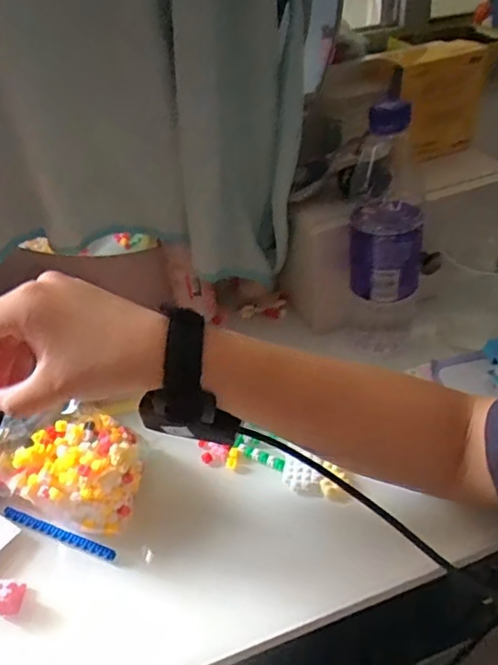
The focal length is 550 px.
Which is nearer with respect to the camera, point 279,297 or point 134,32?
point 134,32

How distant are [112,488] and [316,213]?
1.021 ft

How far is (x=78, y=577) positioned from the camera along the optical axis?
1.260 feet

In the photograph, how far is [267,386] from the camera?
0.342m

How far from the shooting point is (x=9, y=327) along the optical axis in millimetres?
304

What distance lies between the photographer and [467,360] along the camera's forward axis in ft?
1.636

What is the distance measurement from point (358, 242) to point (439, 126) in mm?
209

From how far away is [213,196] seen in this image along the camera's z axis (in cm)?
52.1

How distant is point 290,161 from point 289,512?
12.19 inches

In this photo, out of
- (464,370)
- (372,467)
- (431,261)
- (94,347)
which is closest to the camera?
(94,347)

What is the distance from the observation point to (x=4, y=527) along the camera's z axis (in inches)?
15.93

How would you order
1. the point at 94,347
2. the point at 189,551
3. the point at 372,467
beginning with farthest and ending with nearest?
1. the point at 189,551
2. the point at 372,467
3. the point at 94,347

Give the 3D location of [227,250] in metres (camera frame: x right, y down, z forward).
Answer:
(-0.021, -0.083, 0.557)

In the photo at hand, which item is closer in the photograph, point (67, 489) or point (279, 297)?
point (67, 489)

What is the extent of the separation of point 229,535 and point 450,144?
1.547ft

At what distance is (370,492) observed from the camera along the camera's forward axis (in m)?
0.395

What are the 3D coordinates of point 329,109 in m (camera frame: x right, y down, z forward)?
(0.082, -0.227, 0.566)

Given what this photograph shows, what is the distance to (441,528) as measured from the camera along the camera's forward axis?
0.384 metres

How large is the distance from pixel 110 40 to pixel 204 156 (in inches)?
4.63

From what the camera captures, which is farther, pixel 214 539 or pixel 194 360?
pixel 214 539

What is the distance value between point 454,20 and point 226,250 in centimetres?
50.1

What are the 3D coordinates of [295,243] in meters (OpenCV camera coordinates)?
(0.047, -0.090, 0.556)

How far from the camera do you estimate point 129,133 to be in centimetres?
47.5
